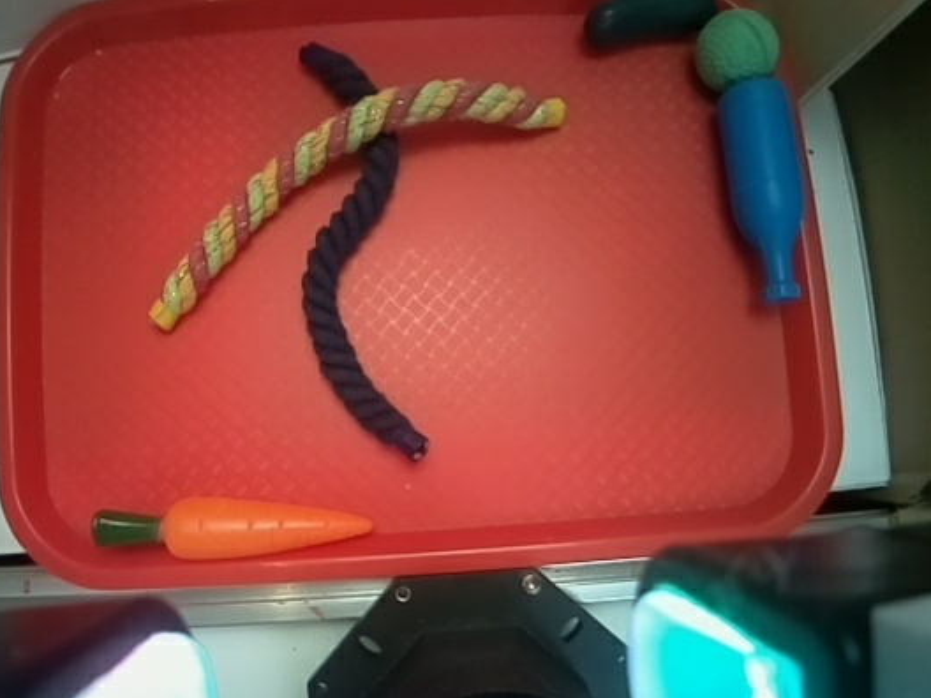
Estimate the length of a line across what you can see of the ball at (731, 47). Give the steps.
Physical size ≈ 4.1 cm
Endpoints: (694, 60), (776, 32)
Apparent size = sqrt((776 - 694)^2 + (60 - 32)^2) = 87 px
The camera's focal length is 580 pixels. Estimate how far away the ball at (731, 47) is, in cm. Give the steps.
Depth = focal length * physical size / apparent size = 580 * 4.1 / 87 = 27.3 cm
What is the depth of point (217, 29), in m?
0.299
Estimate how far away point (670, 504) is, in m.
0.292
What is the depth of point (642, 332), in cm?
29.7
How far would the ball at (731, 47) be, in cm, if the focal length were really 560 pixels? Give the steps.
Depth = focal length * physical size / apparent size = 560 * 4.1 / 87 = 26.4 cm
